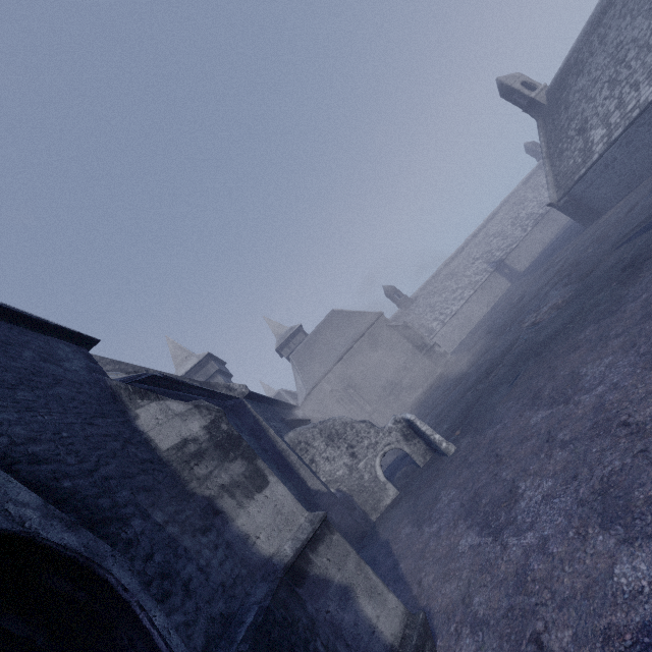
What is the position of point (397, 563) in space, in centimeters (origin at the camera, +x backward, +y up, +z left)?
(-789, -575, -174)

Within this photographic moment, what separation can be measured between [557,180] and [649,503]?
27.8 m

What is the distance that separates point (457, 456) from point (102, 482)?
9473 millimetres

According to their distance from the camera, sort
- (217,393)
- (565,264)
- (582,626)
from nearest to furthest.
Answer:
(582,626) < (217,393) < (565,264)

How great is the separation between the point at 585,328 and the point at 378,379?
20.5 metres

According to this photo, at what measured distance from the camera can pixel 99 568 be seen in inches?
98.1

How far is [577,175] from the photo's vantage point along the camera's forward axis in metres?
22.2

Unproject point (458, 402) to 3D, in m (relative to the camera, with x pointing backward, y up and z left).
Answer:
(-15.55, -3.67, -6.34)

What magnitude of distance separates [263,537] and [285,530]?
0.39 metres

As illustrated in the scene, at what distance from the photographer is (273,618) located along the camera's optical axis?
11.8 ft

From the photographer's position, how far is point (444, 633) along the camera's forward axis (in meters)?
4.83

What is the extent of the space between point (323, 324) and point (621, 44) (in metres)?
27.9

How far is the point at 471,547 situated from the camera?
5.91m

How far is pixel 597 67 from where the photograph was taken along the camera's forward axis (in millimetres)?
20328

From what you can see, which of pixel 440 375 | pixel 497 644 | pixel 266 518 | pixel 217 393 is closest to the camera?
pixel 497 644

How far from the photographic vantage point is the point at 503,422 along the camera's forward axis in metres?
9.10

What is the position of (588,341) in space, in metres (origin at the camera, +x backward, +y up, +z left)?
(-8.48, -0.41, -6.83)

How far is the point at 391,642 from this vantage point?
15.1 ft

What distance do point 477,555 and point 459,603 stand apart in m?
0.83

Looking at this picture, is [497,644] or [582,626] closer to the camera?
[582,626]

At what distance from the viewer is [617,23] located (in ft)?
61.7

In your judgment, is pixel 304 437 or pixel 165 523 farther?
pixel 304 437

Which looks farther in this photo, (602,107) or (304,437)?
(602,107)
